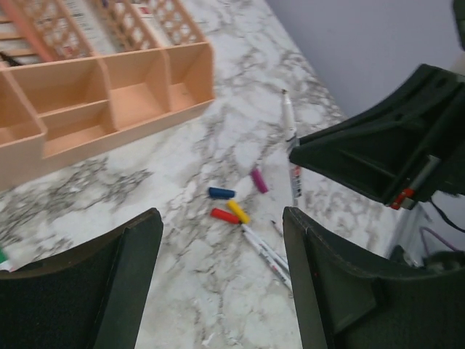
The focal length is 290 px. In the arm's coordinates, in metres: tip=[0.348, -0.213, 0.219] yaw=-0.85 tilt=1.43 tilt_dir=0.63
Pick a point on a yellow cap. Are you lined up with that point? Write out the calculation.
Yellow cap: pixel (235, 207)
Where the gripper would land if lowered straight down: (122, 278)
Error right in the image ≈ 0.132 m
Error up in the image ≈ 0.109 m
Image right, in the arm's axes = (cos(yaw), sin(yaw)) = (cos(-0.85), sin(-0.85)) = (0.660, -0.751)
Image up, in the arm's axes = (-sin(yaw), cos(yaw)) = (0.751, 0.660)
Move = error right × image right + error up × image up = 0.132 × (0.660, -0.751) + 0.109 × (0.751, 0.660) = (0.169, -0.027) m
Goal = tip + move = (0.348, -0.213) + (0.169, -0.027) = (0.517, -0.240) m
Distance to move = √(0.169² + (-0.027)²) = 0.171 m
Lined up (within 0.02 m)? 0.171 ≥ 0.02, so no
